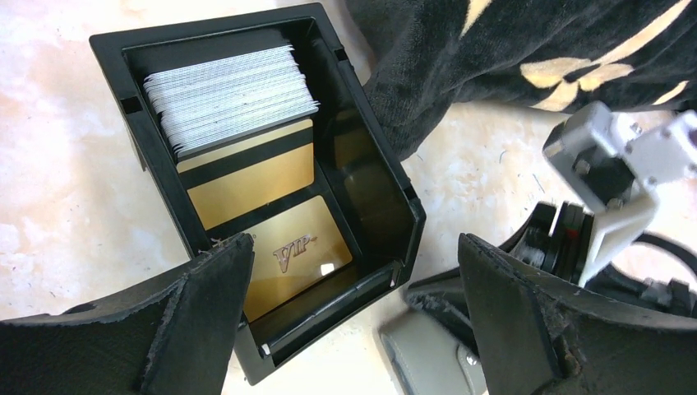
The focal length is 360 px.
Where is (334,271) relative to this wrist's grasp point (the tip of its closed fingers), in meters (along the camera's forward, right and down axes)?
(0.103, -0.014, 0.033)

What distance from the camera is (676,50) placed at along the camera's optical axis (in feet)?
1.048

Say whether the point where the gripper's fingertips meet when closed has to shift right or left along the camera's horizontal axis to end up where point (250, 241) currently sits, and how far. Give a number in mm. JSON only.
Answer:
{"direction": "left", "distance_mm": 43}

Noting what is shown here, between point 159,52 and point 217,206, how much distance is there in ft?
0.295

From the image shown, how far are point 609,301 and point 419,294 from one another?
0.588 ft

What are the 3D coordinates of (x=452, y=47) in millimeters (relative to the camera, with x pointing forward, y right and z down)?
(217, 60, -92)

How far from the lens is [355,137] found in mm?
214

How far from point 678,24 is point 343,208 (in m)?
0.310

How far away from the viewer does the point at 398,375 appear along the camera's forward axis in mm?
258

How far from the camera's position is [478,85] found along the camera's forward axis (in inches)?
11.33

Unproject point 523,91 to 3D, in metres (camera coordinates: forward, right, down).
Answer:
(0.315, 0.151, -0.094)

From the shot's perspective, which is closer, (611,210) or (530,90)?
(611,210)

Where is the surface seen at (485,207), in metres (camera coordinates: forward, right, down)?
(0.334, 0.123, 0.010)

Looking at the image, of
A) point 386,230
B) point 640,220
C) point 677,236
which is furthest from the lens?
point 677,236

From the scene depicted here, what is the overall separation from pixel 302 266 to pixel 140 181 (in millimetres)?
115

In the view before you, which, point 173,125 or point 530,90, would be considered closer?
point 173,125

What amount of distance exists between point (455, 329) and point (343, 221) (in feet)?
0.360

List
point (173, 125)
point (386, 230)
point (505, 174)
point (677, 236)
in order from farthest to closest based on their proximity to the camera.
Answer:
point (677, 236) → point (505, 174) → point (386, 230) → point (173, 125)

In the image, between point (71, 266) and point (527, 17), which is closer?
point (71, 266)

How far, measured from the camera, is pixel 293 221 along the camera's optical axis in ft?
0.813

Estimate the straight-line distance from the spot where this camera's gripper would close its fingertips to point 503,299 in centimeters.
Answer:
6.4

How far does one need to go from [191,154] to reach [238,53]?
64mm

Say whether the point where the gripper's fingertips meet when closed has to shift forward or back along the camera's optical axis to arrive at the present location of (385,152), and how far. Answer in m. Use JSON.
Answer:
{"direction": "forward", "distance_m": 0.053}

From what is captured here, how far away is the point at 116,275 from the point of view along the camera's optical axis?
200 mm

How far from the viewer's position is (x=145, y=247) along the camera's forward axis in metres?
0.209

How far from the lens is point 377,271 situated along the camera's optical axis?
0.223 metres

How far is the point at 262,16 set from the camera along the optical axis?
0.192m
